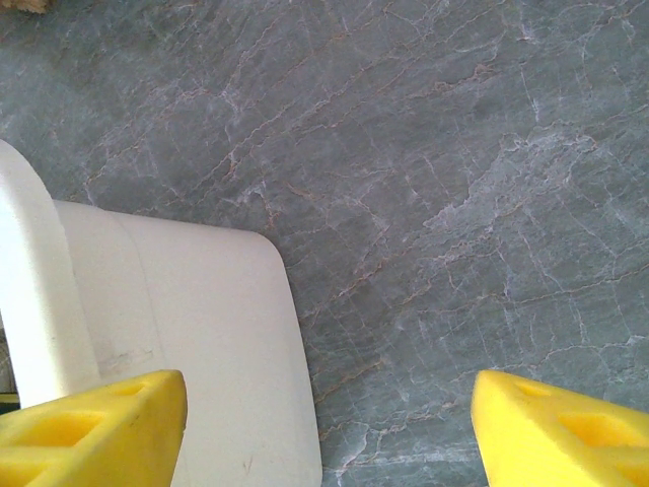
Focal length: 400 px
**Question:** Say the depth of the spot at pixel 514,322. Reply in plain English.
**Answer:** From the viewpoint of this photo, the spot at pixel 514,322 is 21.6 cm away.

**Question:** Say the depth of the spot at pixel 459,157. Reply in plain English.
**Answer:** From the viewpoint of this photo, the spot at pixel 459,157 is 22.5 cm away.

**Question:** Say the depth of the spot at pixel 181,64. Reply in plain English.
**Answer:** From the viewpoint of this photo, the spot at pixel 181,64 is 28.9 cm away.

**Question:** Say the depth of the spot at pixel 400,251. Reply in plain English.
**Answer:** From the viewpoint of this photo, the spot at pixel 400,251 is 23.7 cm away.

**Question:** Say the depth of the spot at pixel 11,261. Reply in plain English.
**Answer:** From the viewpoint of this photo, the spot at pixel 11,261 is 8.8 cm away.

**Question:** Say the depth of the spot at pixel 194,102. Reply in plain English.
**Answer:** From the viewpoint of this photo, the spot at pixel 194,102 is 28.5 cm away.

